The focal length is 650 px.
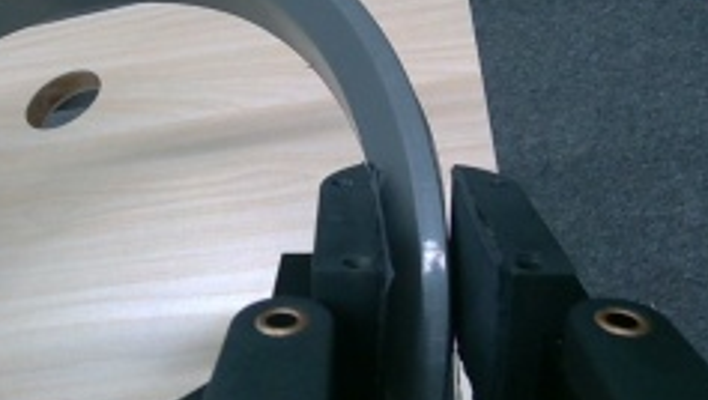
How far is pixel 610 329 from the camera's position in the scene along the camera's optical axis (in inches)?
2.73

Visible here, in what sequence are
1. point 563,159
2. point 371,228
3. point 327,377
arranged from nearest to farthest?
1. point 327,377
2. point 371,228
3. point 563,159

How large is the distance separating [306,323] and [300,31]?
0.091 m

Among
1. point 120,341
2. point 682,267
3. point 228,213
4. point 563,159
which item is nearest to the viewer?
point 120,341

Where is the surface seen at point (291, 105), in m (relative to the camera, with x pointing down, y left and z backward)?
(-0.050, 0.033, -0.345)

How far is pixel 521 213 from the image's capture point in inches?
3.44

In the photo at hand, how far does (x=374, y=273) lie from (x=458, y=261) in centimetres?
2.3

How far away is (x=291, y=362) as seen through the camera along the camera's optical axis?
64 millimetres

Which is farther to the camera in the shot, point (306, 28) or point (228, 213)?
point (228, 213)

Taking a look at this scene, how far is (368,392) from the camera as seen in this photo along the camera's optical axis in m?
0.079

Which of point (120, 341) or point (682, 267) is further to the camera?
point (682, 267)

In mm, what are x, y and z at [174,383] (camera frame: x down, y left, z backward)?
(74, 73, -266)

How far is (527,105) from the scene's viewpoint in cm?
112.7

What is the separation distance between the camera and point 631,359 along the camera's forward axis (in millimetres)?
64

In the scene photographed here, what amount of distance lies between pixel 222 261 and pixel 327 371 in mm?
240

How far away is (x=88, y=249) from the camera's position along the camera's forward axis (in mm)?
320

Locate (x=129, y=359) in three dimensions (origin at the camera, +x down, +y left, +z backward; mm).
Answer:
(68, 95, -278)

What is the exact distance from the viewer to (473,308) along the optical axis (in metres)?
0.085

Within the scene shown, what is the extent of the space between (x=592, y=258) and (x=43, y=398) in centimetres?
82.1

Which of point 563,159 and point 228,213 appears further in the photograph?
point 563,159

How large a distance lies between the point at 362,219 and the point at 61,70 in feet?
1.277

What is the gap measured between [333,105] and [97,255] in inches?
5.45

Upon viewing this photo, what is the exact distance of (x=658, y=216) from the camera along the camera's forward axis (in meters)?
0.954
